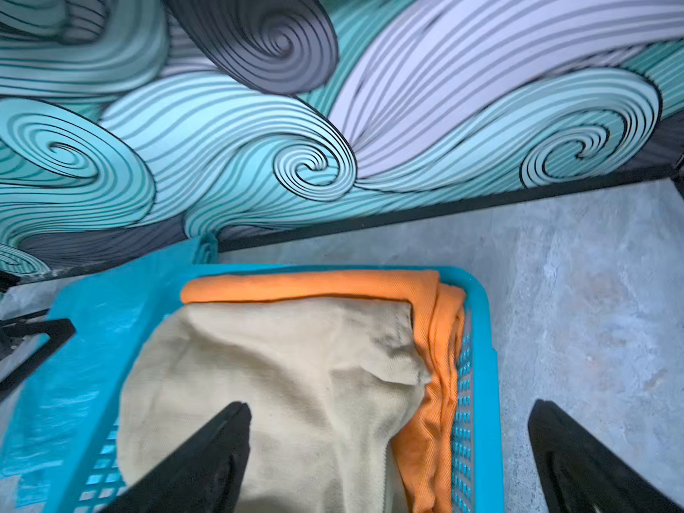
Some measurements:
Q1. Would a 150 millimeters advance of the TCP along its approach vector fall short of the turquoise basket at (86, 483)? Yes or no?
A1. No

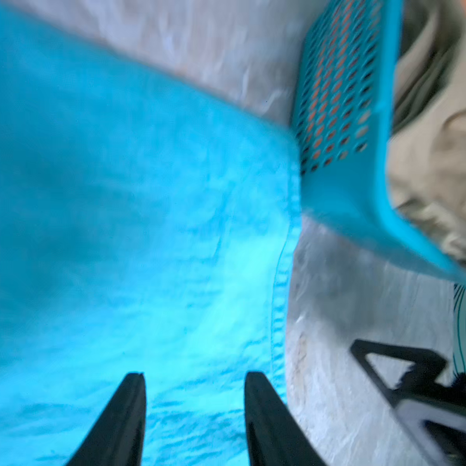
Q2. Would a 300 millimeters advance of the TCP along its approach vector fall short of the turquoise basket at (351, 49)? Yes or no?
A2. No

